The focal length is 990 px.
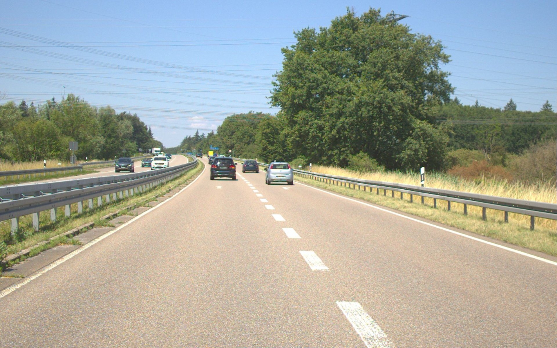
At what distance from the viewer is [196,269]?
13925 millimetres

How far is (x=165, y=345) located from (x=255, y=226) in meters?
14.8

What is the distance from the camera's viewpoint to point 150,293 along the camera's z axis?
448 inches

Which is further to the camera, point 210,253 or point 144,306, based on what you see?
point 210,253

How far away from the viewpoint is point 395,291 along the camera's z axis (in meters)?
11.7

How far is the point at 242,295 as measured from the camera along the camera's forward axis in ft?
36.8

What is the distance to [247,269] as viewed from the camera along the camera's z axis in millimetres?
13953

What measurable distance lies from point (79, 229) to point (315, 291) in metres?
9.49

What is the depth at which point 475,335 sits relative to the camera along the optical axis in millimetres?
8796

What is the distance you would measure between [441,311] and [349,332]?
155cm

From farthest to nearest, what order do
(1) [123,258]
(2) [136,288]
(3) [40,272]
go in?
(1) [123,258] → (3) [40,272] → (2) [136,288]

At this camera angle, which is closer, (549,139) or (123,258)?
(123,258)

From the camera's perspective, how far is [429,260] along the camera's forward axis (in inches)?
608

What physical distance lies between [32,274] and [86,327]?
454cm

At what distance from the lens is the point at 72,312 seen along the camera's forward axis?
392 inches

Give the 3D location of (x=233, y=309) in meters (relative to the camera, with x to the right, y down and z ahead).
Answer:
(-0.44, 1.42, 10.16)

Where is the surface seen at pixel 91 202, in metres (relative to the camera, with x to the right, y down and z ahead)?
(-5.02, 0.87, 26.96)

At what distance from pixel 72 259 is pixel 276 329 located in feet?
22.3

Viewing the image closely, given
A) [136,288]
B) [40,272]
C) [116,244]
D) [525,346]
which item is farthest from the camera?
[116,244]

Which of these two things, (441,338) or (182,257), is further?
(182,257)

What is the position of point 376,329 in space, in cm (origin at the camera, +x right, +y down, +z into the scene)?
(91, 144, 908)

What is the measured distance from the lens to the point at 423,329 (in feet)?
29.8

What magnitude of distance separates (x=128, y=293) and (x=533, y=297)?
4605mm
